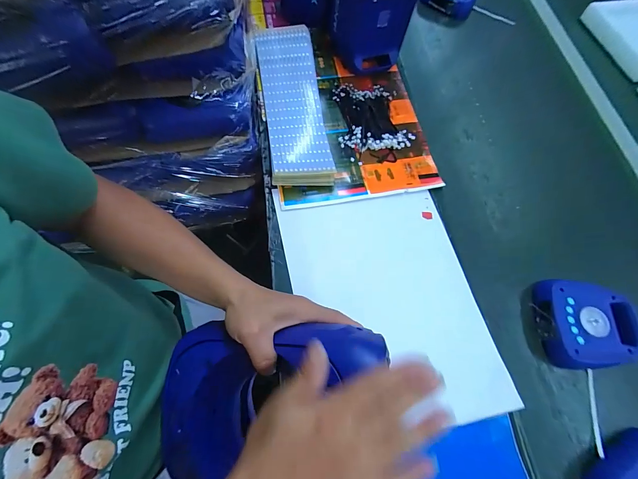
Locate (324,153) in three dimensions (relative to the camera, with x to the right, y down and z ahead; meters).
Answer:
(0.011, -0.190, 0.658)

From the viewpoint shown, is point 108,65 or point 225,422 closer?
point 225,422

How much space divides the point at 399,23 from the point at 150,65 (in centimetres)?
53.2

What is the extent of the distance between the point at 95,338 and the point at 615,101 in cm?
124.2

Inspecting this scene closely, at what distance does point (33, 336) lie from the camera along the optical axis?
0.589 feet

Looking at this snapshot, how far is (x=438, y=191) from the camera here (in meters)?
0.649

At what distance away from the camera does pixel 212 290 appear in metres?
0.302

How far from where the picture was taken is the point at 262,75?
0.723m

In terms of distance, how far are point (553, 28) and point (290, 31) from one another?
2.386ft

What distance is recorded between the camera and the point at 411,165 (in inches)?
26.70

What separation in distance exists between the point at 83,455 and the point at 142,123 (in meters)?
0.580

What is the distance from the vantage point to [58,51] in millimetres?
440

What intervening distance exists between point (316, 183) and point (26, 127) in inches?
17.98

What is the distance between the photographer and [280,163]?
630 mm

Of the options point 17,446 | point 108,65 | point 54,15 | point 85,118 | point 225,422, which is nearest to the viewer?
point 17,446

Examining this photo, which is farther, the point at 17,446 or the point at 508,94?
the point at 508,94

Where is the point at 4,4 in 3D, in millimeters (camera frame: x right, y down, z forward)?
(-410, -307, 386)

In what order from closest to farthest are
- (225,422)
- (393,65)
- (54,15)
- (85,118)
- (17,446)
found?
(17,446)
(225,422)
(54,15)
(85,118)
(393,65)

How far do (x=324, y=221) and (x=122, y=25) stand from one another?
18.18 inches

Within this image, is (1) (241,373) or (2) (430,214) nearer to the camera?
(1) (241,373)

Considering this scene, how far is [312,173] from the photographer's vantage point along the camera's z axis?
2.035ft

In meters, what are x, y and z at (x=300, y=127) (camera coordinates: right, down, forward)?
(-0.044, -0.262, 0.691)

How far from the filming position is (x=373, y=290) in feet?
2.077
